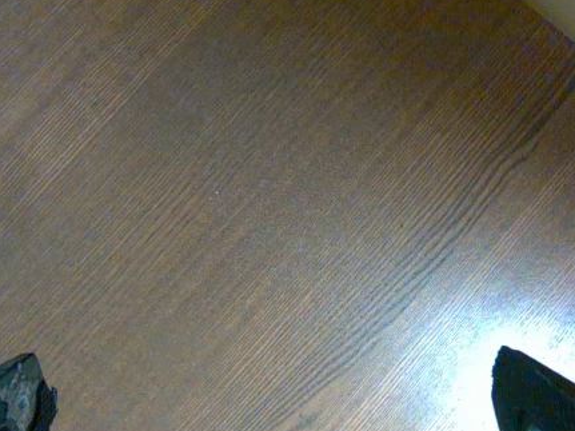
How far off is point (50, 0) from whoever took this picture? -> approximately 34.6 cm
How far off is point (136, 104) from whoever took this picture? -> approximately 34.2 cm
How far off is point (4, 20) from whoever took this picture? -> approximately 34.0 cm
